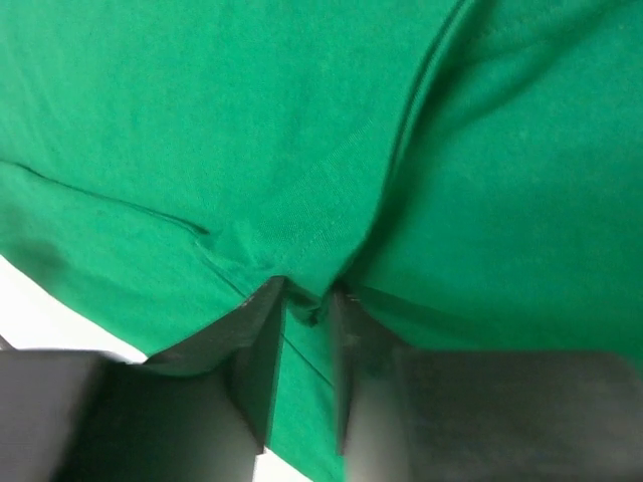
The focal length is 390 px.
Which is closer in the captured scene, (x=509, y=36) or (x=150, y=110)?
(x=509, y=36)

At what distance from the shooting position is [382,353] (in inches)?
3.12

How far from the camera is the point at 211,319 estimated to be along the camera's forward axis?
207mm

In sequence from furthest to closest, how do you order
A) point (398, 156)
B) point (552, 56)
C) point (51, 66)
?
point (51, 66) → point (398, 156) → point (552, 56)

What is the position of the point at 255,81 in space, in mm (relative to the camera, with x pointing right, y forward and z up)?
(-26, 153, 64)

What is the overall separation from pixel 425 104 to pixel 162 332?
0.202 meters

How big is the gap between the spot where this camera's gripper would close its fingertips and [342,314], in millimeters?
39

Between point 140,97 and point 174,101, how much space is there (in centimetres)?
3.0

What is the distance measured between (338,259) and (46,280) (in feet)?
1.041

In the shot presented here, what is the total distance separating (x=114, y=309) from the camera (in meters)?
0.274

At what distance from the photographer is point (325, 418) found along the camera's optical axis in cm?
16.9

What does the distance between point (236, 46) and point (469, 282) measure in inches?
4.89

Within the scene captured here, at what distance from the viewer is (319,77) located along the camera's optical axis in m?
0.135

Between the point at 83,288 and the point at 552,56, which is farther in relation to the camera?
the point at 83,288

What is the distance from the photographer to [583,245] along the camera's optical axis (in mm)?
99

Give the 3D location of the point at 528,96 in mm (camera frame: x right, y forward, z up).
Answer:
(52, 98, 38)

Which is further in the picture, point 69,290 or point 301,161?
point 69,290

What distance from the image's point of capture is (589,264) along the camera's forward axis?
0.326ft

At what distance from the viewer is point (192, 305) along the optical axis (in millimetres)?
214

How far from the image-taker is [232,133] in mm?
167

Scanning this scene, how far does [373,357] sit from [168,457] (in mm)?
39

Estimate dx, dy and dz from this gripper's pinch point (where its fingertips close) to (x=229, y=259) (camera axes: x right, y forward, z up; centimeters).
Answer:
(-3.6, 2.9, 1.1)

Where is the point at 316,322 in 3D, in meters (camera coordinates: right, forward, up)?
(-0.002, 0.158, -0.030)

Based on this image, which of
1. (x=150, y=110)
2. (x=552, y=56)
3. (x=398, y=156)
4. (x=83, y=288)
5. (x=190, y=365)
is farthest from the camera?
(x=83, y=288)

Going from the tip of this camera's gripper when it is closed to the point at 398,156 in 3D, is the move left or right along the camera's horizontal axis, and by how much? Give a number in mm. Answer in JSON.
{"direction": "right", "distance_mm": 30}

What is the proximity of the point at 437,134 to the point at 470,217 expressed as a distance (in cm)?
2.6

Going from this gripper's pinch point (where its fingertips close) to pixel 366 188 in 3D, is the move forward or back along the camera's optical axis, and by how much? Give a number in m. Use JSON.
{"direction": "back", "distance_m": 0.021}
